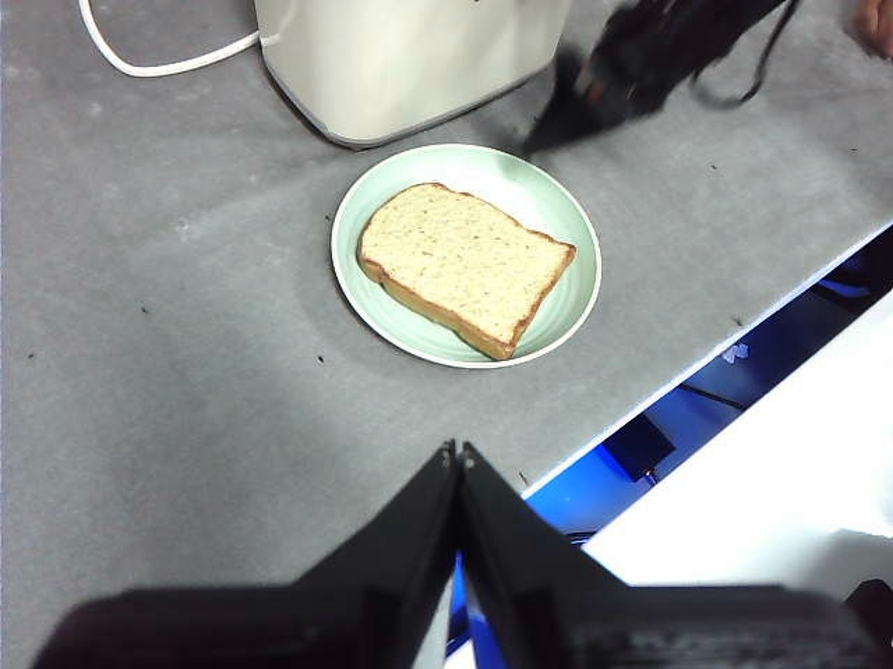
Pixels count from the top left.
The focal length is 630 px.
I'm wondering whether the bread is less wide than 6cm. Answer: no
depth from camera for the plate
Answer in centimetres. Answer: About 50cm from the camera.
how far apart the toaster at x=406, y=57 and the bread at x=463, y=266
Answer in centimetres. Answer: Around 15cm.
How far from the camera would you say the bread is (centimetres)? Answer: Approximately 46cm.
